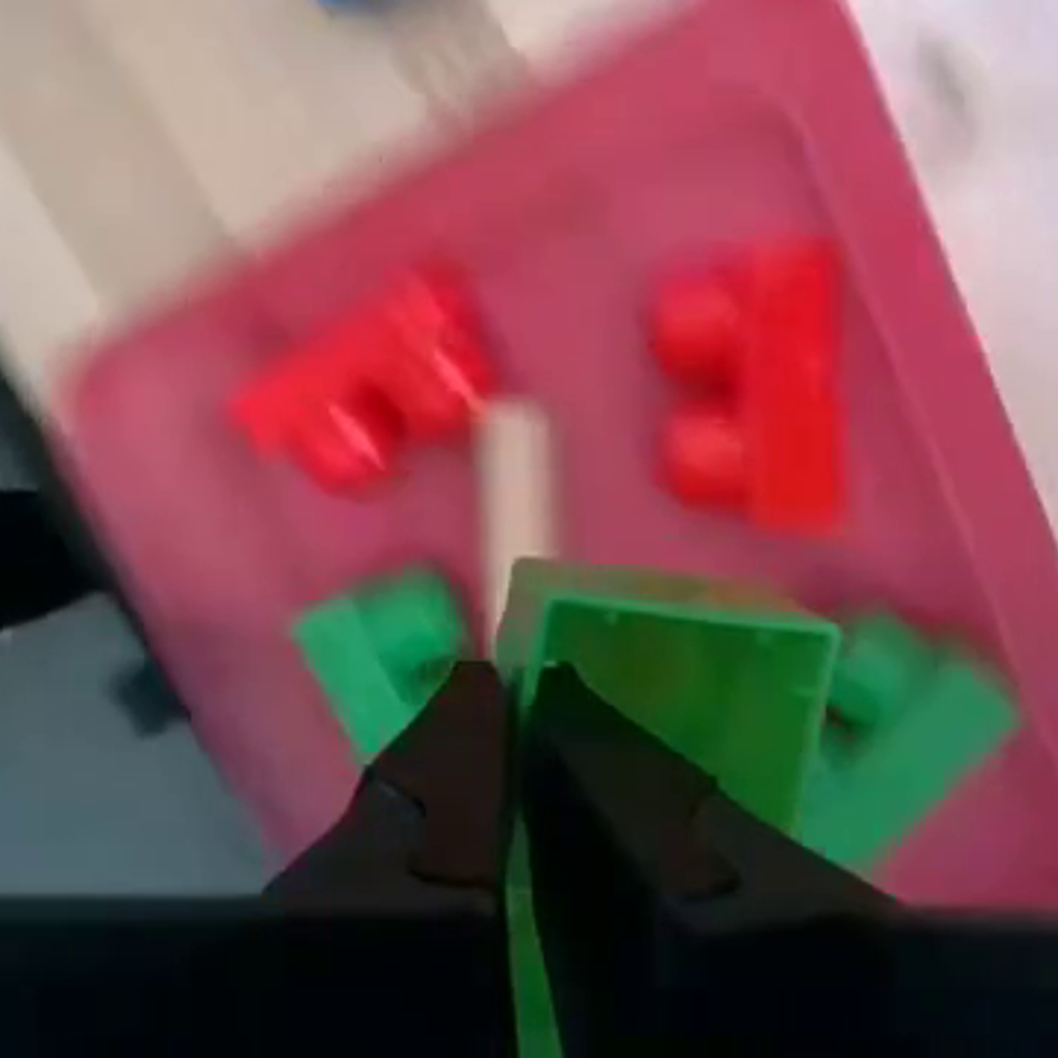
If this image loads line by line from the bottom up, which of the red block @ [383, 386] or the green block @ [383, 636] appears on screen first? The green block
Reading the photo row by row from the bottom, which of the red block @ [383, 386] or the green block @ [383, 636] would you reach first? The green block
Is the right half of the image free of the part of the red tray @ [715, 142]? No
Pulling the red tray @ [715, 142] to centre it in the picture: is the trailing edge its left or right side? Right
